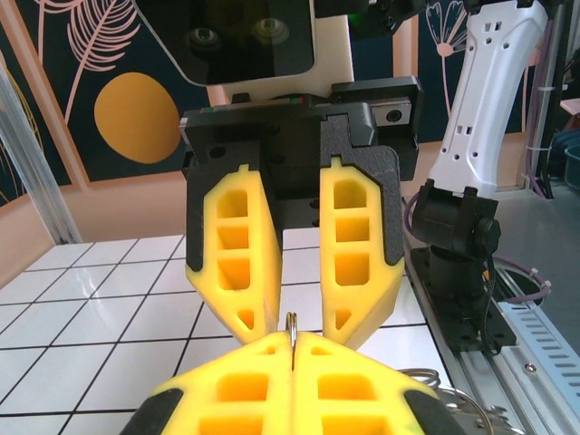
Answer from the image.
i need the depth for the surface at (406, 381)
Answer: Roughly 67 mm.
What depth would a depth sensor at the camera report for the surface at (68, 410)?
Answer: Roughly 386 mm.
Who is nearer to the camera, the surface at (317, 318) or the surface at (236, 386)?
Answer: The surface at (236, 386).
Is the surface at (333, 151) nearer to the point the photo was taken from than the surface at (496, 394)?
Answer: Yes.
